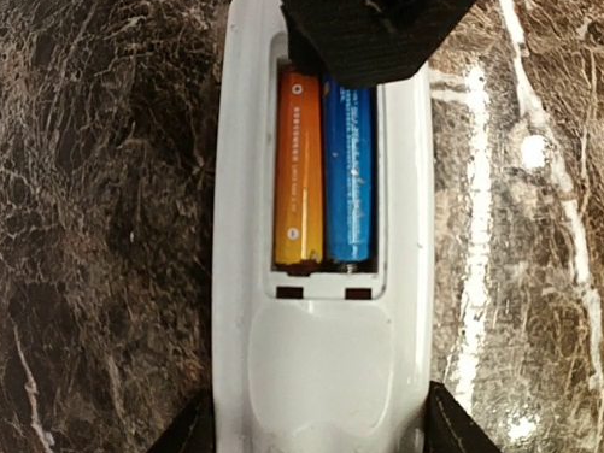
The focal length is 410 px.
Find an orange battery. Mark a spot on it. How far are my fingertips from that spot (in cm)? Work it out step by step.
Where the fingertips would meet: at (320, 407), depth: about 9.2 cm
Orange battery: at (298, 237), depth: about 8.3 cm
Forward = object depth - fingertip depth = 8.3 - 9.2 = -0.9 cm
Right of the fingertips: about -0.5 cm
Down from the fingertips: about -4.4 cm
Distance = sqrt(forward^2 + right^2 + down^2) = sqrt((-0.9)^2 + (-0.5)^2 + (-4.4)^2) = 4.5 cm
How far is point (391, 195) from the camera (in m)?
0.084
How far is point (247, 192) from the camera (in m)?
0.085
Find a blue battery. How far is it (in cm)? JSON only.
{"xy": [349, 141], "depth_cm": 8.4}
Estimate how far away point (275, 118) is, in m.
0.086
